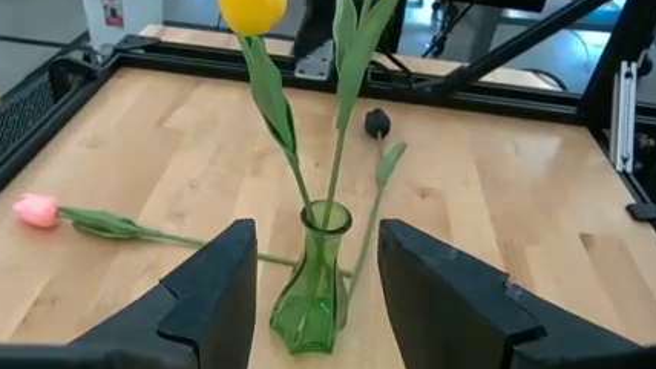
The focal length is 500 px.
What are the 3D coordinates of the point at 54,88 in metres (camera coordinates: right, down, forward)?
(-0.414, -0.146, 0.703)

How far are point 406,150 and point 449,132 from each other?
0.089m

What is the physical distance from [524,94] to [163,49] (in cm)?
58.7

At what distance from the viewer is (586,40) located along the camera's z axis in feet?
9.421

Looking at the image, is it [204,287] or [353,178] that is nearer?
[204,287]

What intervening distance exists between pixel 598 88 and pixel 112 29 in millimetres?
2368

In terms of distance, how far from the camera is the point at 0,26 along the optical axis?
113.18 inches

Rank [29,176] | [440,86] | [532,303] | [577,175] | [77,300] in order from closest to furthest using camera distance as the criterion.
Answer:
[532,303] → [77,300] → [29,176] → [577,175] → [440,86]

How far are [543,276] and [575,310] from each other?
42mm

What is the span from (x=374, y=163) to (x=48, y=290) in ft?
1.304

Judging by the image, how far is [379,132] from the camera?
684 millimetres

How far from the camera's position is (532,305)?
0.234ft

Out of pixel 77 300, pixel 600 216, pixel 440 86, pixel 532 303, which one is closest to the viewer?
pixel 532 303

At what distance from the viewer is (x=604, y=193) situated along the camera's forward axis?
2.136 ft

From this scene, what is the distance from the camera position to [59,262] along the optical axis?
0.445m

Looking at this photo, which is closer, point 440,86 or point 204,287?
point 204,287

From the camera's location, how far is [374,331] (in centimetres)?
44.0

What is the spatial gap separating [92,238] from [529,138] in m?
0.593

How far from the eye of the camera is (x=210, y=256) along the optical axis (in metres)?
0.084

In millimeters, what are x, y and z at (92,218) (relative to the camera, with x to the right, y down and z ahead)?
(-233, 34, 470)

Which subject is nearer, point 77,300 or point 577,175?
point 77,300

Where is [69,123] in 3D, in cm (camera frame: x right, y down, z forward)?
(-34.3, -8.1, 62.2)

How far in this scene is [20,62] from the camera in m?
2.560
